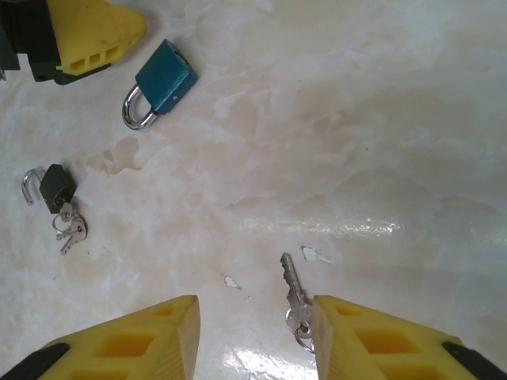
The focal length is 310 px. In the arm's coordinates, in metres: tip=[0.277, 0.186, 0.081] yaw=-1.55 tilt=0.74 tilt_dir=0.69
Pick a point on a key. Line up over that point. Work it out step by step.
Key: at (292, 285)
Spot straight below the gripper: (325, 277)
Error right in the image: about -0.018 m
Error up in the image: about -0.005 m
Image right, in the arm's axes = (cos(yaw), sin(yaw)) = (cos(-1.55), sin(-1.55)) = (0.021, -1.000)
Image up, in the arm's axes = (-sin(yaw), cos(yaw)) = (1.000, 0.021)
Move = error right * image right + error up * image up = -0.018 * (0.021, -1.000) + (-0.005) * (1.000, 0.021) = (-0.005, 0.018) m
Goal = tip + move = (0.277, 0.186) + (-0.005, 0.018) = (0.272, 0.204) m
Length of the move = sqrt((-0.005)^2 + 0.018^2) = 0.019 m
Lined up before the move (within 0.02 m)? 0.019 < 0.02, so yes
